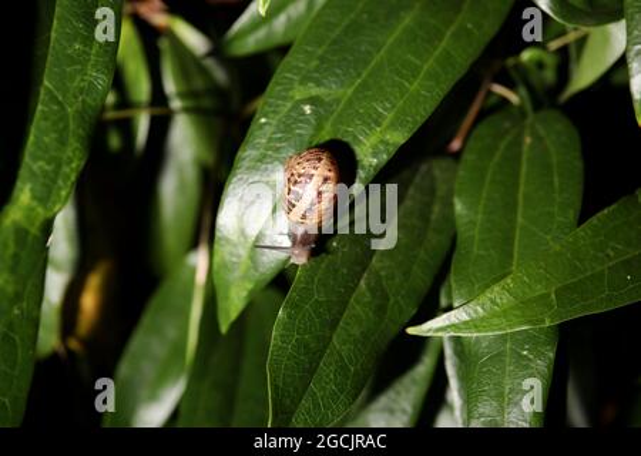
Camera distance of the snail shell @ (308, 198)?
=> 369 mm
